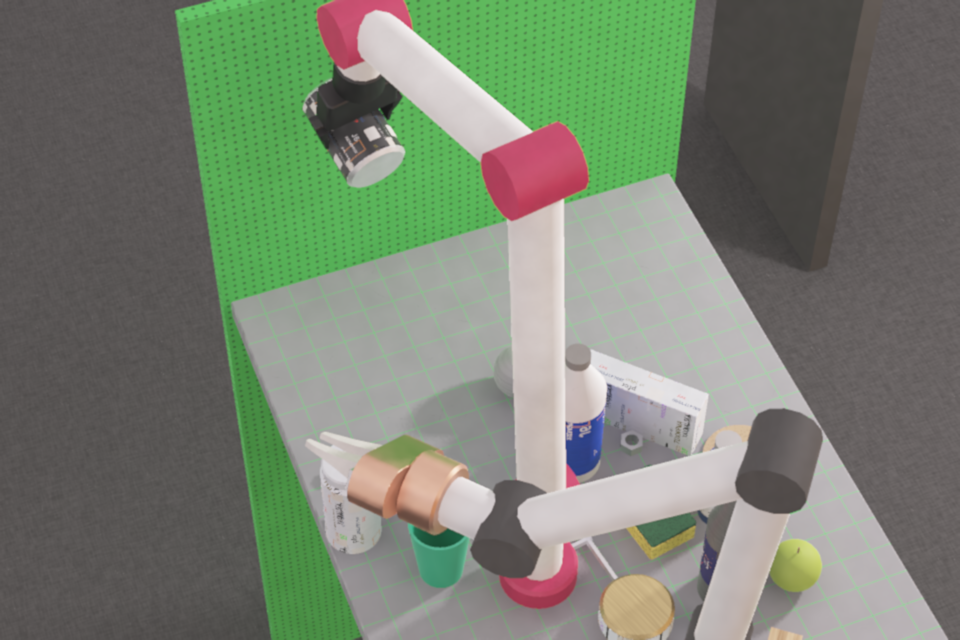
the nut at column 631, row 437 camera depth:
2.51 m.
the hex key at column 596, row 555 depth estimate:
2.41 m.
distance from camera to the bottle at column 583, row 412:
2.37 m.
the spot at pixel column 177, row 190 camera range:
4.02 m.
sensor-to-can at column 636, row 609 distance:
2.33 m.
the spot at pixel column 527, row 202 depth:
1.87 m.
